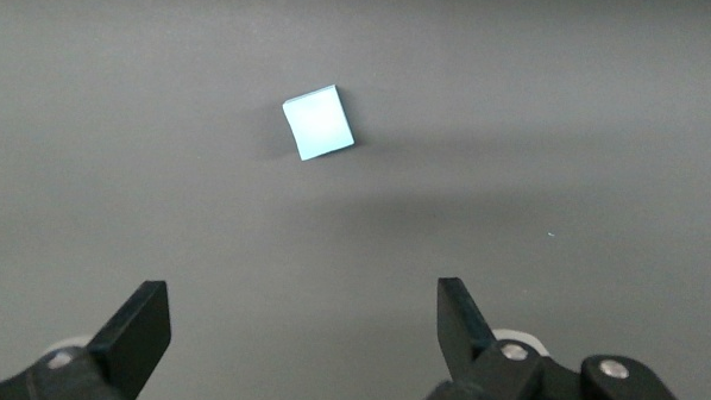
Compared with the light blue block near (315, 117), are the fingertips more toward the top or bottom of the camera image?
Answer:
The fingertips are nearer the bottom of the camera image than the light blue block near (315, 117).
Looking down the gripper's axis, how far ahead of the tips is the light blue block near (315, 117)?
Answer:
31.7 centimetres along the approach axis.
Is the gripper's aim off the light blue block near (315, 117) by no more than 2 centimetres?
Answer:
no
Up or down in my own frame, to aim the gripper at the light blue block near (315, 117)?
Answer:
Move up.
